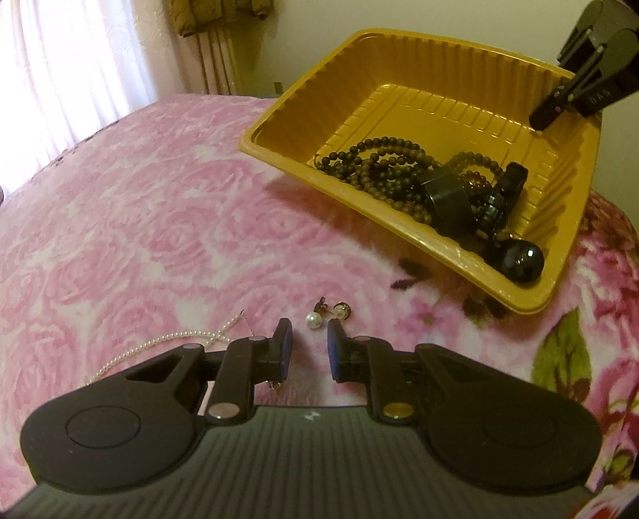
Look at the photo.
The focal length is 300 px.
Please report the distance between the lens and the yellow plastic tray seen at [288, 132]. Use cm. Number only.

26.4

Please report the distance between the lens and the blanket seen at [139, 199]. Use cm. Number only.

34.1

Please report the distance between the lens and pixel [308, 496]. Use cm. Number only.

3.6

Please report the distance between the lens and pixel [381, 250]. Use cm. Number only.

20.1

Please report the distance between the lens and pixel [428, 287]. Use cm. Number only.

17.1

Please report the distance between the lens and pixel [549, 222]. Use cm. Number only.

13.4

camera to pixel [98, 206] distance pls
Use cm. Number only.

36.5

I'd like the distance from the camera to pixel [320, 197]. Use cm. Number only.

25.7

